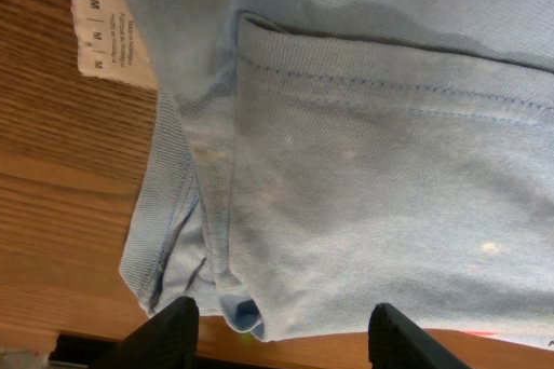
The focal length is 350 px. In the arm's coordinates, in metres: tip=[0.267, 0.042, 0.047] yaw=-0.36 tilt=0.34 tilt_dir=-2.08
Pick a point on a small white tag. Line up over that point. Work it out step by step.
Small white tag: pixel (113, 54)
Spot straight below the gripper: (292, 178)
Error right in the image ≈ -0.055 m
Error up in the image ≈ 0.046 m
Image right, in the arm's axes = (cos(yaw), sin(yaw)) = (cos(-0.36), sin(-0.36)) = (0.936, -0.352)
Image up, in the arm's axes = (-sin(yaw), cos(yaw)) = (0.352, 0.936)
Move = error right * image right + error up * image up = -0.055 * (0.936, -0.352) + 0.046 * (0.352, 0.936) = (-0.035, 0.062) m
Goal = tip + move = (0.267, 0.042) + (-0.035, 0.062) = (0.232, 0.104) m
Length of the move = sqrt((-0.035)^2 + 0.062^2) = 0.071 m
Lined up before moving (within 0.02 m)? 0.071 >= 0.02, so no
